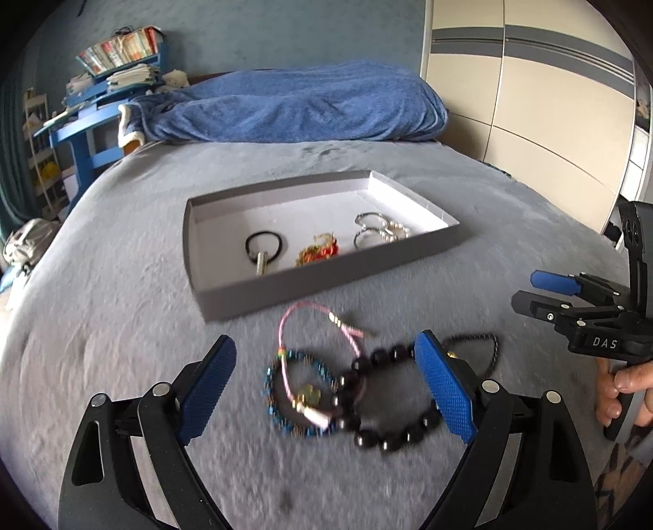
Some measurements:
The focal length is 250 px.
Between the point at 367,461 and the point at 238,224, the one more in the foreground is the point at 367,461.
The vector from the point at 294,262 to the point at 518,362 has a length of 23.4 centimetres.
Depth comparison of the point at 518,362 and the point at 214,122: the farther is the point at 214,122.
